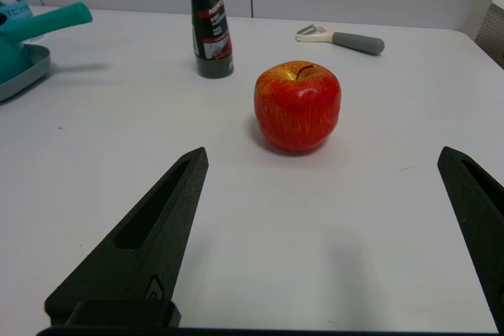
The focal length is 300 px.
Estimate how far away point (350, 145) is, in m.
0.30
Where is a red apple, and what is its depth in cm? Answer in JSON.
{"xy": [297, 105], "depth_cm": 24.0}
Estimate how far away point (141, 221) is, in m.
0.08
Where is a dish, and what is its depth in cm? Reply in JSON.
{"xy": [20, 78], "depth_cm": 33.2}
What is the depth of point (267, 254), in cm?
20.6
